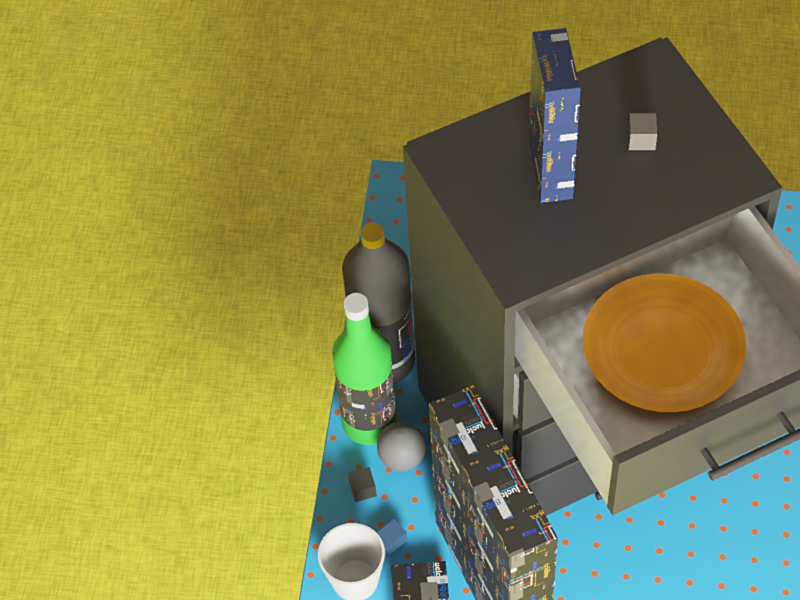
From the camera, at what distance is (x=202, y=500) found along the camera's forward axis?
10.162ft

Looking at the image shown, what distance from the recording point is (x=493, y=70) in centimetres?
359.7

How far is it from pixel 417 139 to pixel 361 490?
0.560 m

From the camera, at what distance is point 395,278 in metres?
2.299

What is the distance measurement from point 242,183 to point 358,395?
1.216m

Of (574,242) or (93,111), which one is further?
(93,111)

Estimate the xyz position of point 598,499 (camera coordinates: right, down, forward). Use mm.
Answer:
(257, 258, 2303)

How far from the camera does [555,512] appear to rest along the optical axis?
2.378 m

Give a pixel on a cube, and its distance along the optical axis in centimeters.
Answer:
(362,484), 237.9 centimeters

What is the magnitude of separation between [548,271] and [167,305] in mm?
1516

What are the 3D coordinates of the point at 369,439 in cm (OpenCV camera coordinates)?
(-4.2, 19.1, 243.2)

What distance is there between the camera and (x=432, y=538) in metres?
2.365

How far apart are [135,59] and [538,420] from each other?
180.2 cm

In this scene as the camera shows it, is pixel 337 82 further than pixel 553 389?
Yes

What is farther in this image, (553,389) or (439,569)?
(439,569)

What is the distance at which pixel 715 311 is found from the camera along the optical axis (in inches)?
79.88

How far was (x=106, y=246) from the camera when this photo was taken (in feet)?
11.155

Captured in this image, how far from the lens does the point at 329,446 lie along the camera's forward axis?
2.447 meters

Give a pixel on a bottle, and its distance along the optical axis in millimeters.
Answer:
[384,292], 2300 millimeters
